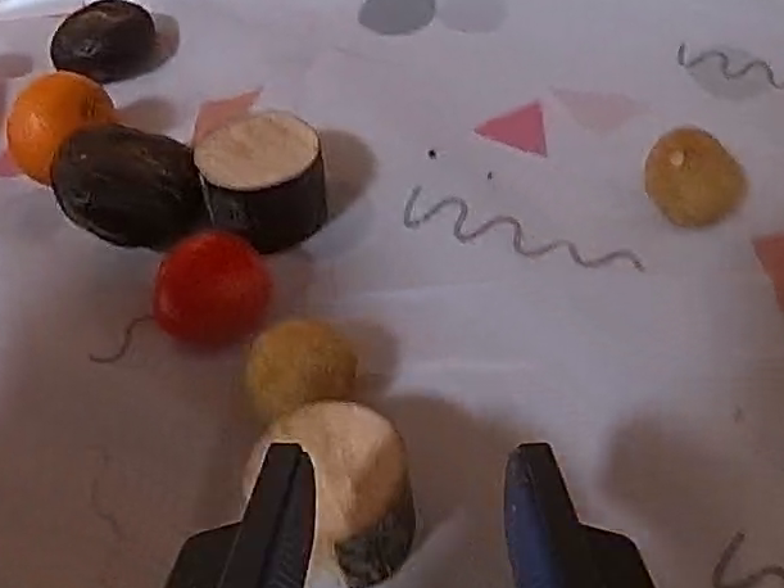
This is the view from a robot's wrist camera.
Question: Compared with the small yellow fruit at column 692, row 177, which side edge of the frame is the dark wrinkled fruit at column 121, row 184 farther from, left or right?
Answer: Right.

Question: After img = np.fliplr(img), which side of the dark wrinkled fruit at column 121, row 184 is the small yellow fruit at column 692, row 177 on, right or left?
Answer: Left.

